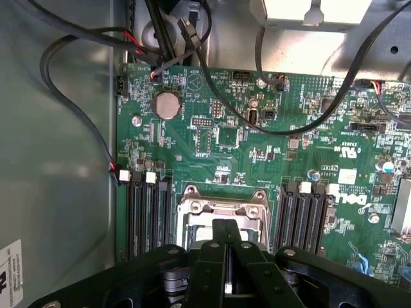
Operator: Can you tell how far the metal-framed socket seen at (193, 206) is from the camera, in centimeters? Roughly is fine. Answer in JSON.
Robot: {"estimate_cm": 20}
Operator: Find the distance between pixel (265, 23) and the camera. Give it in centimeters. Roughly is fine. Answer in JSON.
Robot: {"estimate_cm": 11}
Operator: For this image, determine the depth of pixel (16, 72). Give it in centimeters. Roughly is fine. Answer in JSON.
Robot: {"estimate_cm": 10}
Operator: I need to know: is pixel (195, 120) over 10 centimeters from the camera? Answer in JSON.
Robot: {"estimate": true}
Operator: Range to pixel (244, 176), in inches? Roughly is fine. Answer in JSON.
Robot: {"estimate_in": 8}
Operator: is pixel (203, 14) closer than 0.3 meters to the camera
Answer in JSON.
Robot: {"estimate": true}
